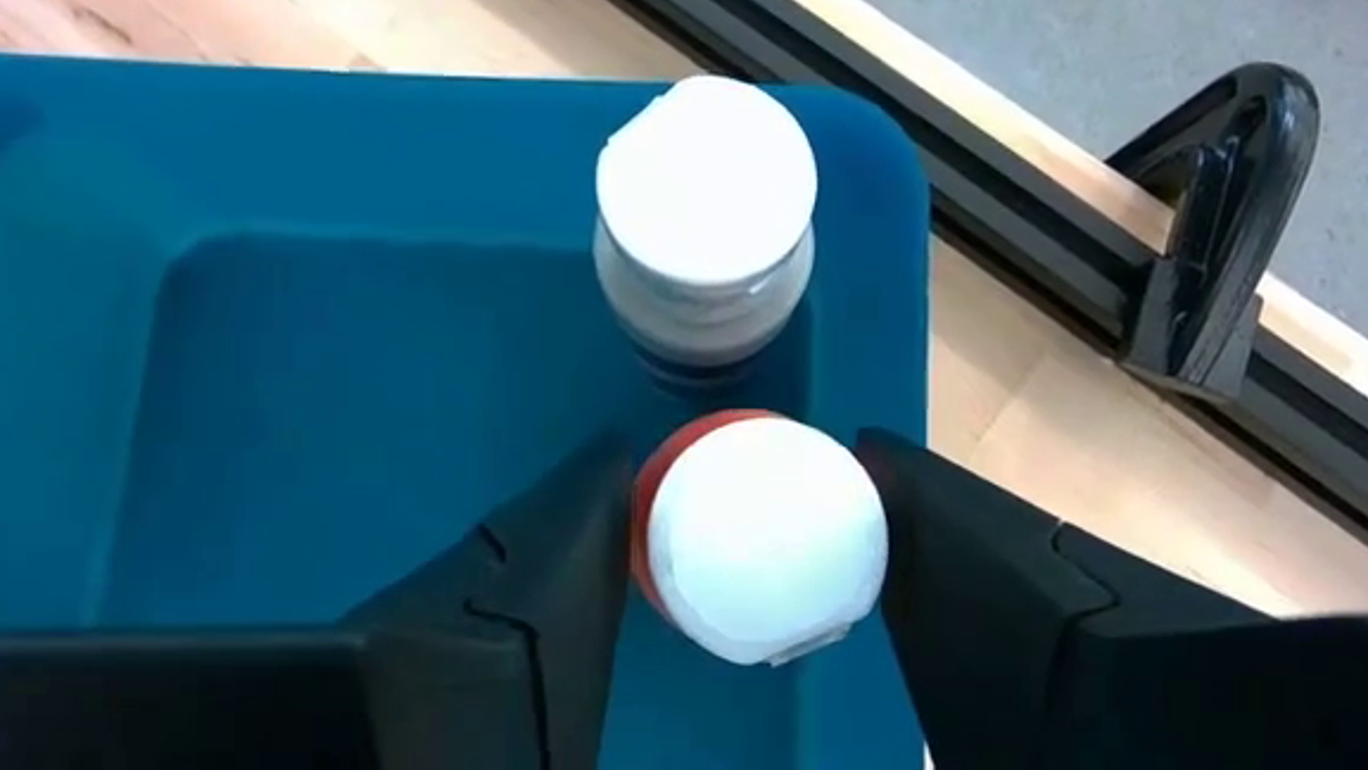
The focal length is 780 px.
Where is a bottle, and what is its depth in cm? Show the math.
Pixel: (704, 165)
Endpoints: (597, 228), (811, 235)
Apparent span = sqrt((811 - 597)**2 + (235 - 228)**2) = 214 px
Actual span ~ 2.6 cm
Depth = focal length * actual span / apparent span = 780 * 2.6 / 214 = 9.5 cm
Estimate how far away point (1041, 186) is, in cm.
17.9
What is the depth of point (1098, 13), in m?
1.139
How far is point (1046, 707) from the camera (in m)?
0.063
